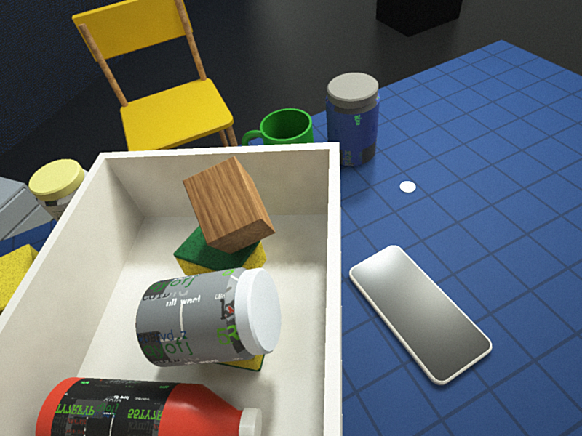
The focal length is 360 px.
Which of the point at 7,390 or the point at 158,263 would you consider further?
the point at 158,263

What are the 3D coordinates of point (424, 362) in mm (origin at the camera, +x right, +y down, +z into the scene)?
(133, 144, 361)

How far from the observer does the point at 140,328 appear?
30.8 centimetres

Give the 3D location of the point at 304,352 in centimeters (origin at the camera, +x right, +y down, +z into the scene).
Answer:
(1.4, 14.3, 38.8)

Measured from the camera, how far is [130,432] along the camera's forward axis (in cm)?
30.2

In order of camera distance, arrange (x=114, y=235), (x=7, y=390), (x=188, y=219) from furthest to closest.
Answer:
(x=188, y=219) → (x=114, y=235) → (x=7, y=390)

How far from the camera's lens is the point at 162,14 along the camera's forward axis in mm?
1482

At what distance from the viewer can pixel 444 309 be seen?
1.290 feet

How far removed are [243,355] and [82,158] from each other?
2.340 metres

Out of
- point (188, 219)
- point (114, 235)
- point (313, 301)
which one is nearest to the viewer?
point (313, 301)

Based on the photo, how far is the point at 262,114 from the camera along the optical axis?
2.291 m

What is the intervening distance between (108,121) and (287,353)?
8.312 feet

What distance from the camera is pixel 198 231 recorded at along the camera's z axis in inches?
16.99

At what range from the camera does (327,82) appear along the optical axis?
243.3 cm

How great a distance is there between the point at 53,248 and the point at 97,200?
85mm

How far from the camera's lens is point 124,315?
442mm

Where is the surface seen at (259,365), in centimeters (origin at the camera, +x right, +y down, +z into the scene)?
(-3.2, 15.2, 37.3)

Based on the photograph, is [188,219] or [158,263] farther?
[188,219]

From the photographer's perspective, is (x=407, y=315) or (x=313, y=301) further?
(x=313, y=301)

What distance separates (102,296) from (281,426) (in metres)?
0.264

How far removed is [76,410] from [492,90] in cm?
74.3

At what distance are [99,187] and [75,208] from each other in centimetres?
4.8

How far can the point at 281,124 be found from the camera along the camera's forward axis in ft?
1.728
